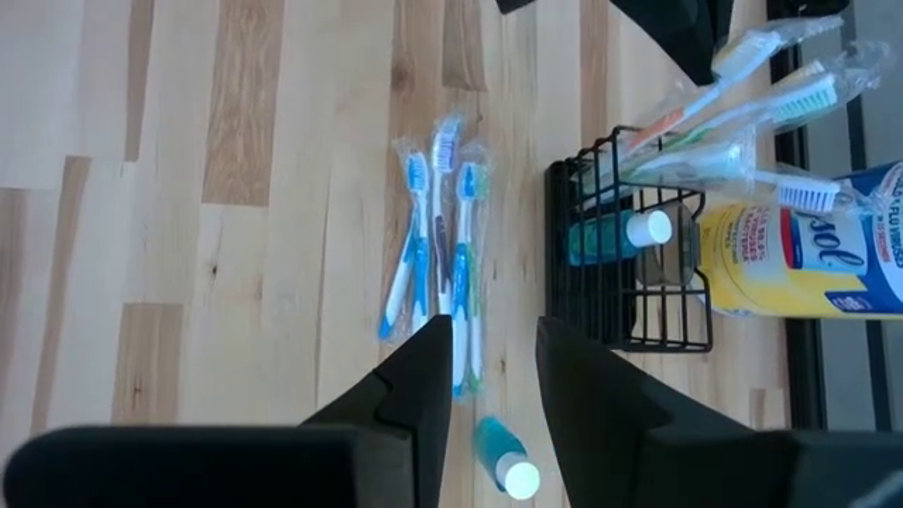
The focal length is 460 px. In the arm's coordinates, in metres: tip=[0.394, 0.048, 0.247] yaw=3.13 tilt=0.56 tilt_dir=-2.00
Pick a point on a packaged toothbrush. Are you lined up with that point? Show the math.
Packaged toothbrush: at (405, 311)
Where the gripper would land: (382, 327)
Offset right in the picture ~ 0.017 m
Offset up in the picture ~ 0.012 m
Picture right, in the arm's axes = (cos(yaw), sin(yaw)) = (cos(3.13), sin(3.13)) = (-1.000, 0.012)
Picture up, in the arm's axes = (-sin(yaw), cos(yaw)) = (-0.012, -1.000)
Move = offset right * picture right + offset up * picture up = 0.017 * (-1.000, 0.012) + 0.012 * (-0.012, -1.000) = (-0.017, -0.012) m
New position = tip + move = (0.394, 0.048) + (-0.017, -0.012) = (0.377, 0.036) m
Length of the move = sqrt((-0.017)**2 + (-0.012)**2) = 0.021 m
Lined up (within 0.02 m)? 0.021 >= 0.02, so no
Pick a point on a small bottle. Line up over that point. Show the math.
Small bottle: at (512, 472)
Where the gripper would land: (382, 327)
Offset right in the picture ~ 0.073 m
Offset up in the picture ~ -0.087 m
Picture right, in the arm's axes = (cos(yaw), sin(yaw)) = (cos(3.13), sin(3.13)) = (-1.000, 0.012)
Picture up, in the arm's axes = (-sin(yaw), cos(yaw)) = (-0.012, -1.000)
Move = offset right * picture right + offset up * picture up = 0.073 * (-1.000, 0.012) + (-0.087) * (-0.012, -1.000) = (-0.072, 0.088) m
New position = tip + move = (0.394, 0.048) + (-0.072, 0.088) = (0.322, 0.136) m
Length of the move = sqrt((-0.072)**2 + 0.088**2) = 0.114 m
Already lined up (within 0.02 m)? 0.114 >= 0.02, so no
